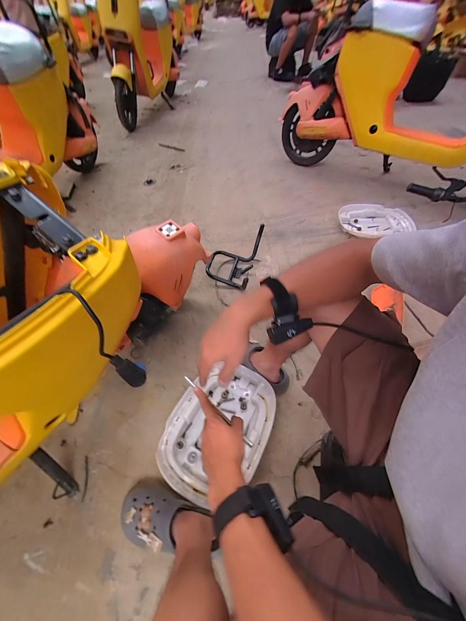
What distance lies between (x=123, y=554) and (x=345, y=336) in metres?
0.704

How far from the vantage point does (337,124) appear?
1.448m

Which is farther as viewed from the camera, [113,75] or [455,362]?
[113,75]

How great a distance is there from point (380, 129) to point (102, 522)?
6.767ft

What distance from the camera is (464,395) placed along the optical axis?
0.218 meters

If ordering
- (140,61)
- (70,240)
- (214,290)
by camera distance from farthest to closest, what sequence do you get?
(140,61) > (214,290) > (70,240)

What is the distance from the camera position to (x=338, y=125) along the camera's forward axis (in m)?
1.453

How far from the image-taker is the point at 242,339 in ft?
1.114

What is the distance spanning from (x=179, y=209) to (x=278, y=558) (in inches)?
60.15

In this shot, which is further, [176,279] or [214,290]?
[214,290]

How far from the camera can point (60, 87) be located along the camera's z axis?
1.112 m

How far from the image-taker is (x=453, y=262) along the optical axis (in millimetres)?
242

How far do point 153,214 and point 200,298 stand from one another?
73.8cm

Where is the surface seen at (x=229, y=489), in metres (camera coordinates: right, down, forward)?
(-0.005, 0.227, 0.291)

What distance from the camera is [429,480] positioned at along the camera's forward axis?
0.242 meters

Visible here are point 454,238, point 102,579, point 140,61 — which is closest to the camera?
point 454,238

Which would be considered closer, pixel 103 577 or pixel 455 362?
pixel 455 362

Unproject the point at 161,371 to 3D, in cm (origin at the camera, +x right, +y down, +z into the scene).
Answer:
(-24.6, 21.0, 78.7)

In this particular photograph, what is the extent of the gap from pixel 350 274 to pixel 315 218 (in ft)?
3.619

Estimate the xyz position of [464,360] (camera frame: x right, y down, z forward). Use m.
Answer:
(0.217, 0.047, 0.216)

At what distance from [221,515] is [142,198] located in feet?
5.269

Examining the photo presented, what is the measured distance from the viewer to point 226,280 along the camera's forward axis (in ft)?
3.239

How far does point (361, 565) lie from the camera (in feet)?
0.933
